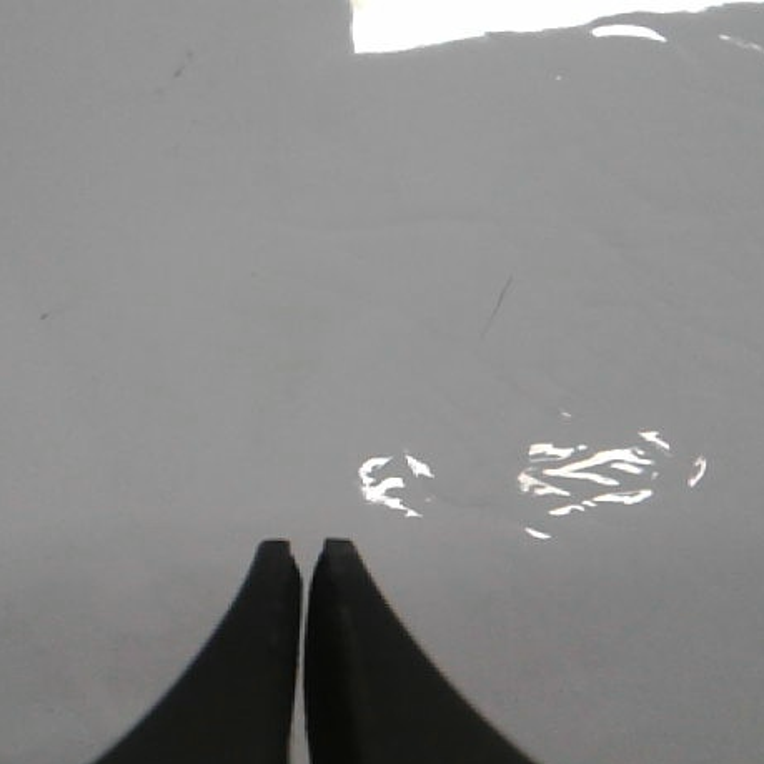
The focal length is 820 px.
Prompt: Give me the fingertip distance to the board near 107,250. I need it in meters.
Response: about 0.121 m

